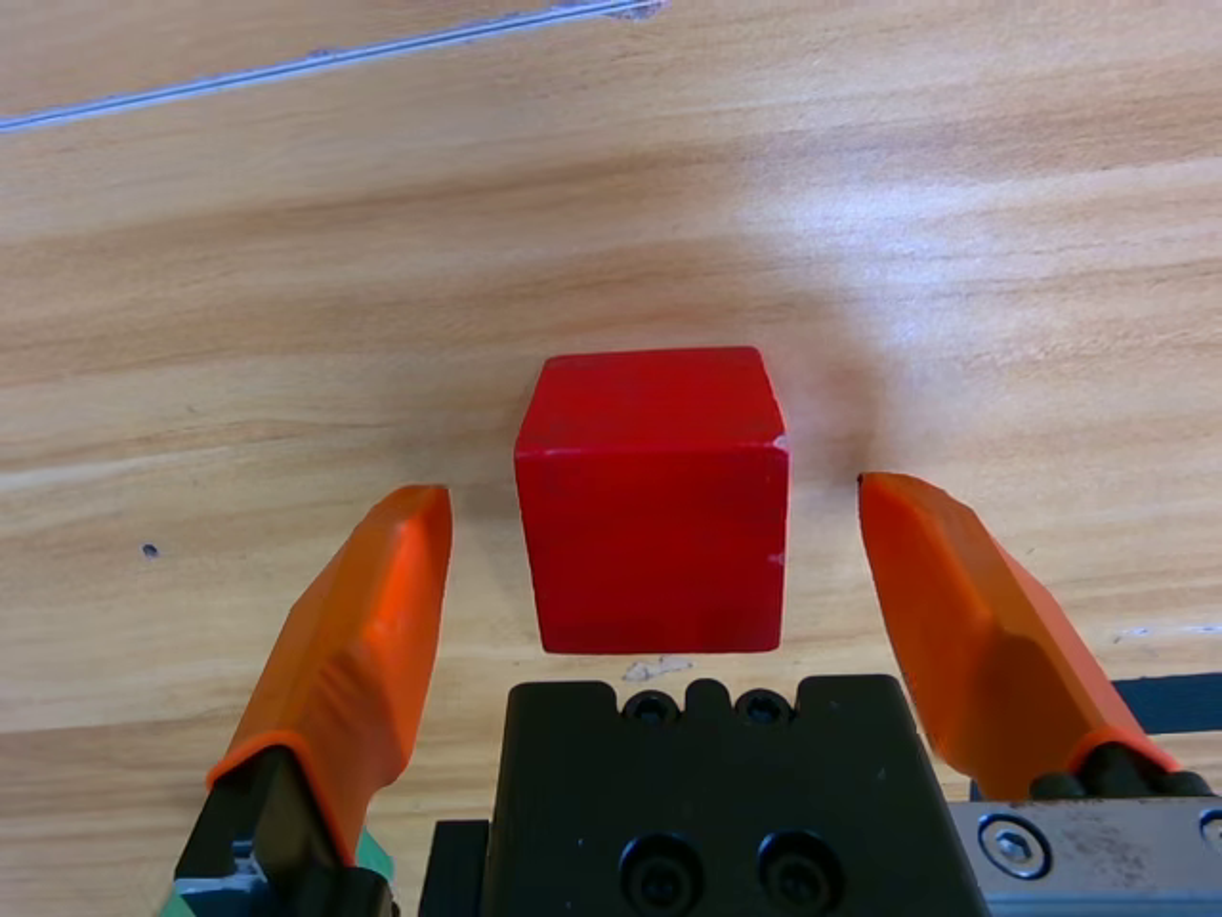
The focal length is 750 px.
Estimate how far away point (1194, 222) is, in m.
0.126
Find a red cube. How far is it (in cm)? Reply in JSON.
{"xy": [652, 457], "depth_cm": 10.5}
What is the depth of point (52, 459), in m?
0.163
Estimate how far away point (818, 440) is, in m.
0.150
